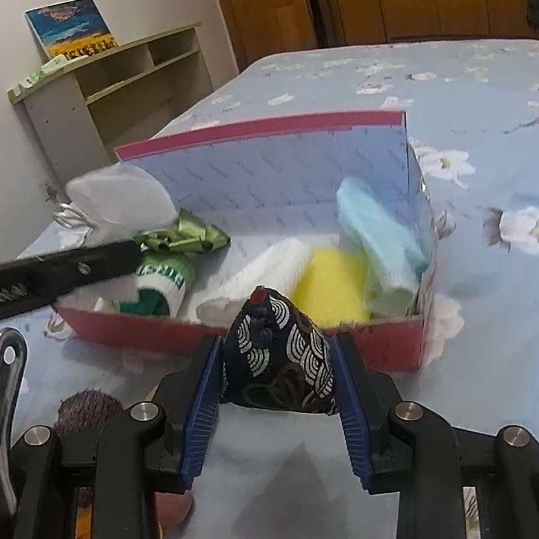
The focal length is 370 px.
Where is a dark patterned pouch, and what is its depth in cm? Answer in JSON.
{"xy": [279, 355], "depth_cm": 10.5}
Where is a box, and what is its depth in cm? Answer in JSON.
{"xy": [268, 135], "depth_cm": 29.3}
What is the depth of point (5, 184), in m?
1.201
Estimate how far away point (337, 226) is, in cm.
30.4
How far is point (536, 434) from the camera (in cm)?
13.8
